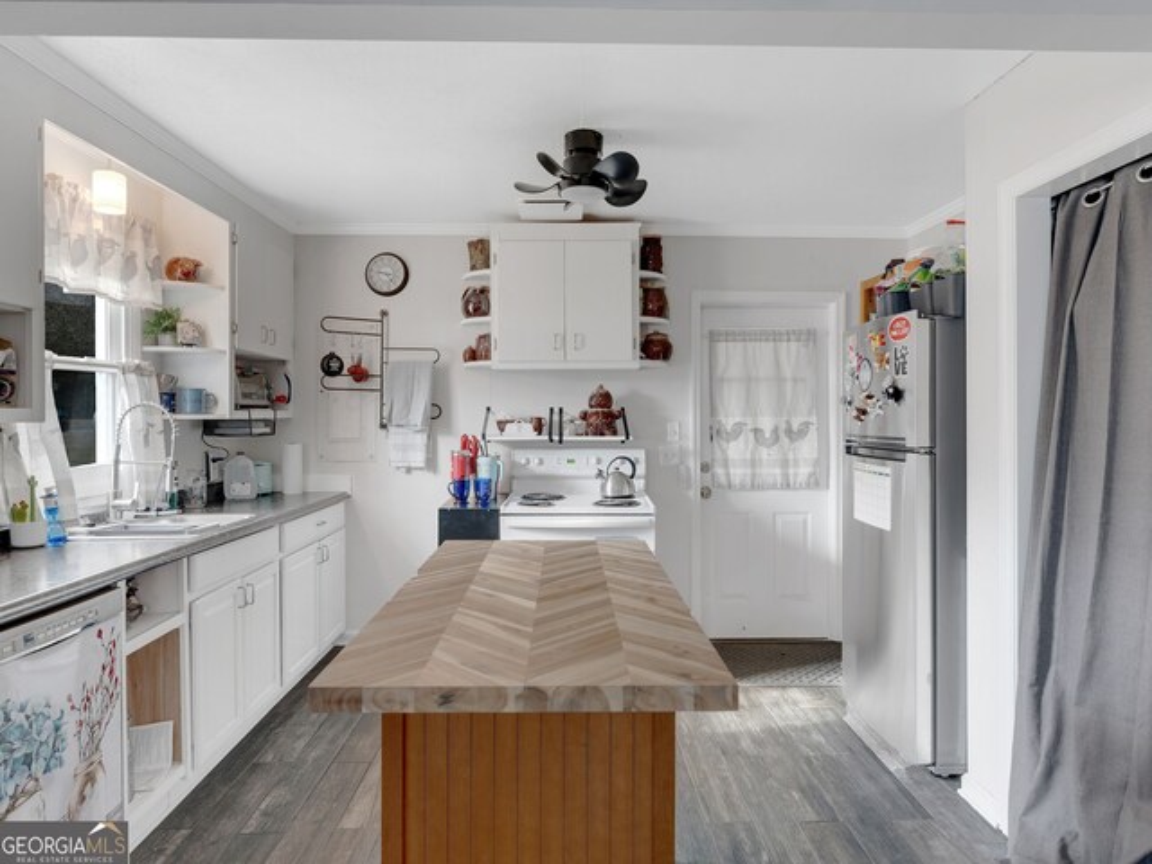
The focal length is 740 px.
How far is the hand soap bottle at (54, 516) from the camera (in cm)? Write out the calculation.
Endpoints: (50, 487), (58, 546)
True size ≈ 19.4 cm
Size in the image = sqrt((58 - 50)^2 + (546 - 487)^2) = 60 px
Distance from the camera = focal length * true size / size in the image = 740 * 19.4 / 60 = 239.3 cm
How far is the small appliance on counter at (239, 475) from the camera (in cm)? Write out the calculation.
Endpoints: (239, 454), (239, 501)
True size ≈ 23.4 cm
Size in the image = 501 - 454 = 47 px
Distance from the camera = focal length * true size / size in the image = 740 * 23.4 / 47 = 368.4 cm
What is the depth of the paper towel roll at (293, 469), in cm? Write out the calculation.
Endpoints: (292, 443), (292, 495)
True size ≈ 28.4 cm
Size in the image = 495 - 443 = 52 px
Distance from the camera = focal length * true size / size in the image = 740 * 28.4 / 52 = 404.2 cm
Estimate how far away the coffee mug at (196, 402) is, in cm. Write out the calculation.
Endpoints: (176, 400), (216, 400)
True size ≈ 18.1 cm
Size in the image = 216 - 176 = 40 px
Distance from the camera = focal length * true size / size in the image = 740 * 18.1 / 40 = 334.9 cm
